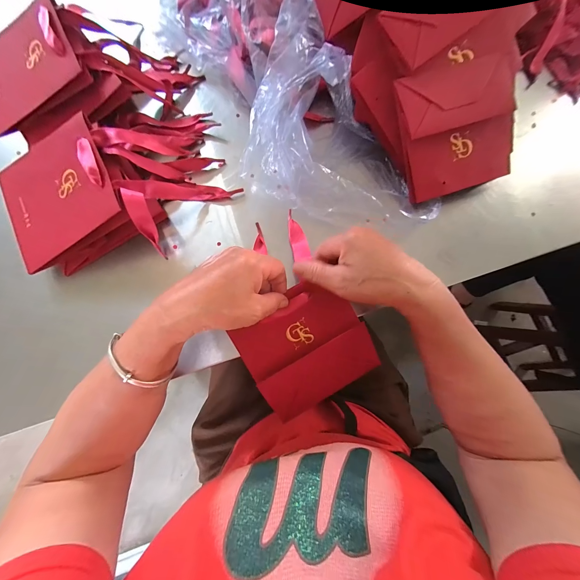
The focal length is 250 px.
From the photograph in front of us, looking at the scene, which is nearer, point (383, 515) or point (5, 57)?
point (383, 515)

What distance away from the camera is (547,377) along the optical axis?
35.13 inches

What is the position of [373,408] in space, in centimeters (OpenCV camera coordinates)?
(13.9, 19.7, 41.7)

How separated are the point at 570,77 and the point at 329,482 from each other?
2.113ft

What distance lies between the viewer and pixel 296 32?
0.990 ft

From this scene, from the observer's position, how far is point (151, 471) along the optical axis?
3.201 feet

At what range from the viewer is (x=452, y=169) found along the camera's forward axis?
316 millimetres

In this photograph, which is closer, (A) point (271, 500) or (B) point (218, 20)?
(A) point (271, 500)

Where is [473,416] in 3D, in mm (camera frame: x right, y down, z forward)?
(165, 114, 227)

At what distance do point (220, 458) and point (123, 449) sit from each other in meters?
0.203

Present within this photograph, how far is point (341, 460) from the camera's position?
0.236 metres

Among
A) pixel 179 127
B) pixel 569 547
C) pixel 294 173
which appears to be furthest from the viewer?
pixel 179 127

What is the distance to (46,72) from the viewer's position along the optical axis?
31.3cm

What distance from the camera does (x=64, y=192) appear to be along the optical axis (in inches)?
11.39

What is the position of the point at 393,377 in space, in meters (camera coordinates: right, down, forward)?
(0.174, 0.148, 0.427)

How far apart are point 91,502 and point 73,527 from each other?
0.056ft

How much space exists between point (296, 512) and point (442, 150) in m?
0.416

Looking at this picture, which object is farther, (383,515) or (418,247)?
(418,247)

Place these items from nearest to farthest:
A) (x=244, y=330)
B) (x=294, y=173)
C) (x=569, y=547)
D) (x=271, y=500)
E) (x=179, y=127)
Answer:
(x=569, y=547) < (x=271, y=500) < (x=244, y=330) < (x=294, y=173) < (x=179, y=127)

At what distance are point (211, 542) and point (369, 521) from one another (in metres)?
0.121

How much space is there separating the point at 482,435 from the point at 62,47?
61.5 centimetres

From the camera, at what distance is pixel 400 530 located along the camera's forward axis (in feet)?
0.595

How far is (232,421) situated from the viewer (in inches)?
16.48
